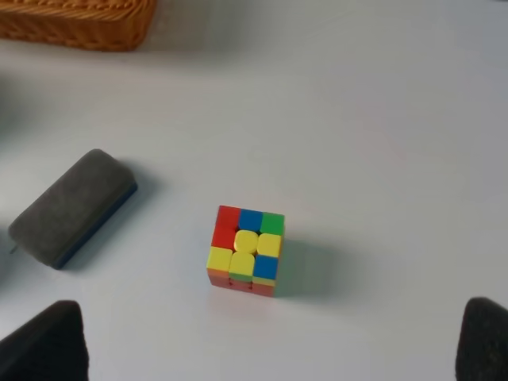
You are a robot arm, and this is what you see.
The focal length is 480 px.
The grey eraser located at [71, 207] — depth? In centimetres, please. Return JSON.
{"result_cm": 42.9}
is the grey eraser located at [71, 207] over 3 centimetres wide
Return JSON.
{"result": true}
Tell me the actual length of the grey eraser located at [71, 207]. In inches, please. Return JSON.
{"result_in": 4.3}
